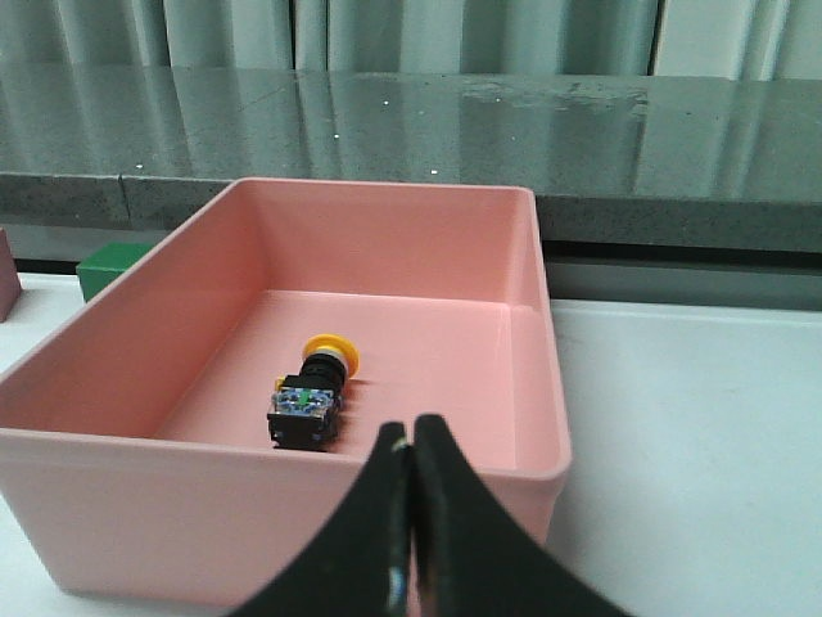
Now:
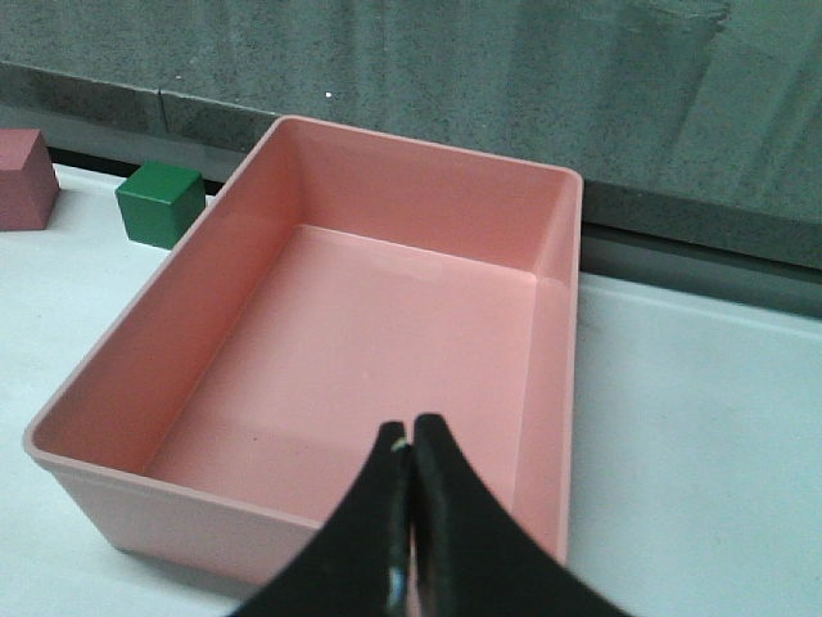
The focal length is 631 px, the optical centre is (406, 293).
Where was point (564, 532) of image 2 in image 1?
[561, 442]
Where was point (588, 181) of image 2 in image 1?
[540, 197]
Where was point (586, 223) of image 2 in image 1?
[546, 240]
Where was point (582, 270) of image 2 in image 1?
[553, 294]
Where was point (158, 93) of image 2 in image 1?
[119, 178]
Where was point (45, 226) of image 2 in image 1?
[5, 319]
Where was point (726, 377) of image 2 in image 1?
[719, 366]
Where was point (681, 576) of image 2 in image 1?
[717, 547]
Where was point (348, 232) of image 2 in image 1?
[315, 289]
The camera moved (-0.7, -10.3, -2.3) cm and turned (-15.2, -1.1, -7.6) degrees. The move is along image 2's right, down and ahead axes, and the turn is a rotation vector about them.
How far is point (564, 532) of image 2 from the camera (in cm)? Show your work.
Match in image 1: (561, 442)
Lens distortion: small
Without the rotation = (561, 442) rotated by (15.2, 1.1, 7.6) degrees = (559, 292)
Disparity in y = 292 − 532 = -240 px
Pixels from centre = 292 − 293 = -1 px
Depth = (focal length × move down − pixels from centre × move ahead) / disparity = (631 × (-10.3) − (-1) × (-2.3)) / (-240) = (-6499.3 − 2.3) / (-240) = -6501.6 / (-240) = 27.1 cm
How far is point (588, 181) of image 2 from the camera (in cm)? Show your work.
Match in image 1: (540, 197)
Lens distortion: small
Without the rotation = (540, 197) rotated by (15.2, 1.1, 7.6) degrees = (588, 35)
Disparity in y = 35 − 181 = -146 px
Pixels from centre = 35 − 293 = -258 px
Depth = (focal length × move down − pixels from centre × move ahead) / disparity = (631 × (-10.3) − (-258) × (-2.3)) / (-146) = (-6499.3 − 593.4) / (-146) = -7092.7 / (-146) = 48.6 cm
